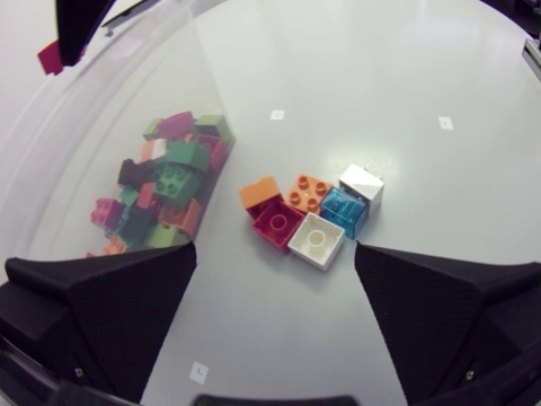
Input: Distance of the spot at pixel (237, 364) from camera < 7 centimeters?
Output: No
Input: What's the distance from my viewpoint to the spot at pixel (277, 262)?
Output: 20.8 centimeters
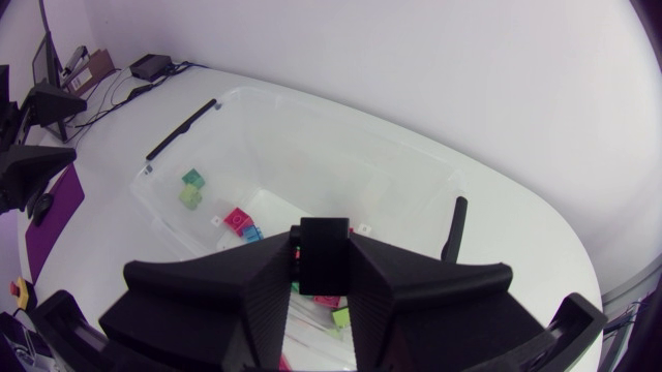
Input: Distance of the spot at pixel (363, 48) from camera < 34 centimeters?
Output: No
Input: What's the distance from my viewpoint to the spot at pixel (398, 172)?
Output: 22.9 centimeters
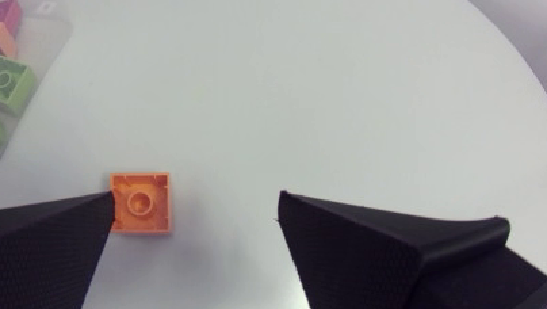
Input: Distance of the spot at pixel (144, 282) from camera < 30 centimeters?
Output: Yes
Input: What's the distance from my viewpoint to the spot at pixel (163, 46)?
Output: 20.4 centimeters
